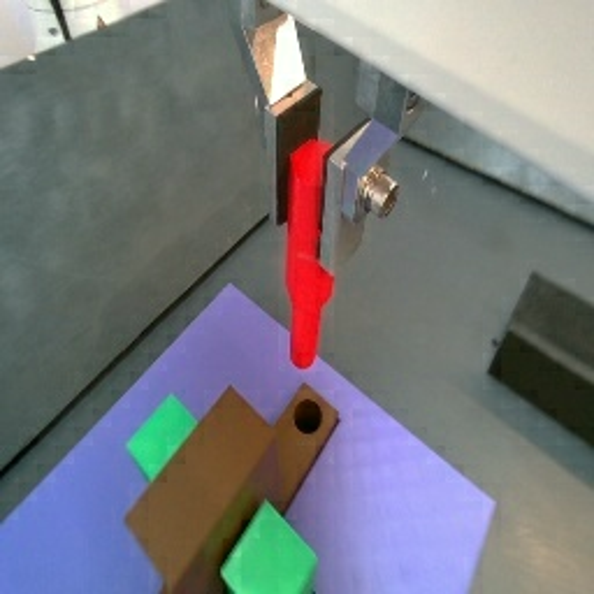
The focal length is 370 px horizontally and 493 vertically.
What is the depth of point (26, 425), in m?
0.297
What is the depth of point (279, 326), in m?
0.294
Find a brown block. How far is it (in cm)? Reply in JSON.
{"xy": [189, 520], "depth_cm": 14.1}
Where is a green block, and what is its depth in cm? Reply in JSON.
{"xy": [172, 423], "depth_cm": 19.0}
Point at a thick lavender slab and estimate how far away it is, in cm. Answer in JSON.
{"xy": [381, 511], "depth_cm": 21.8}
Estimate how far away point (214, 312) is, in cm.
30.2
